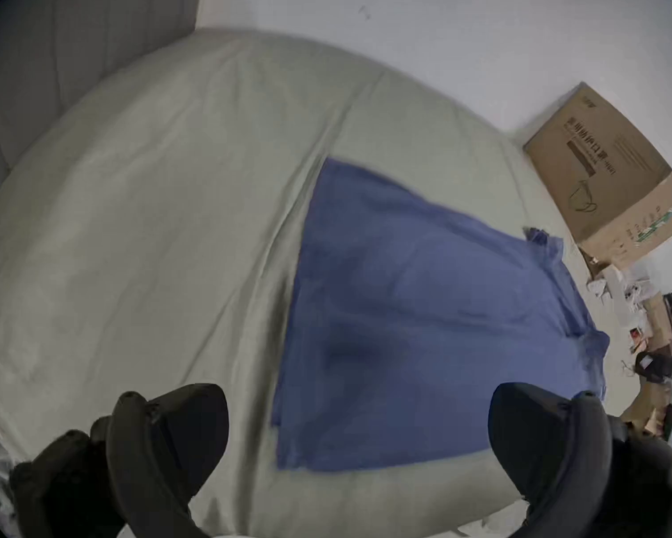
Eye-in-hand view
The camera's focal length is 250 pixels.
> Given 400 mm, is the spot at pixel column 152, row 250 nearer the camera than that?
yes
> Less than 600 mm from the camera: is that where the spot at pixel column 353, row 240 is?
yes
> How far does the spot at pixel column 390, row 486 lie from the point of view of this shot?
Around 173 mm.
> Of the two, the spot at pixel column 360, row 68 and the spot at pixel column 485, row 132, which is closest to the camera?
The spot at pixel column 360, row 68 is nearer the lens.
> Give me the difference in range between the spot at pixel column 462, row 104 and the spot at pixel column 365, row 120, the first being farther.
Close to 382 mm.
